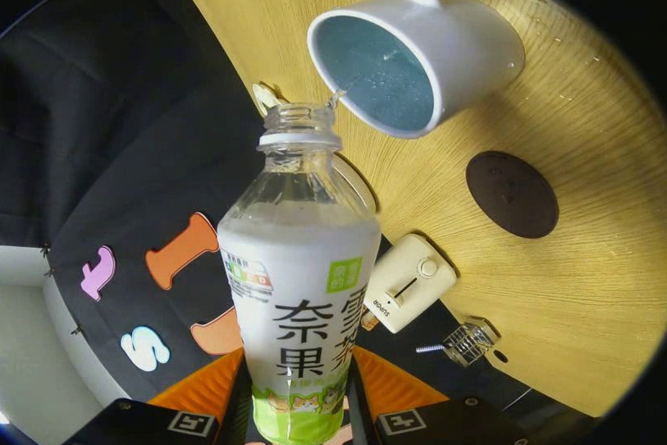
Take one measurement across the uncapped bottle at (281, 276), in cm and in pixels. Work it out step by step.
True size ≈ 5.1 cm
Edges: (230, 287), (375, 258)
Size in pixels = sqrt((375 - 230)^2 + (287 - 258)^2) = 148 px
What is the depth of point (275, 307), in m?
0.085
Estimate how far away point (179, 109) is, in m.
0.927
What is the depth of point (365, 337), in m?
0.697
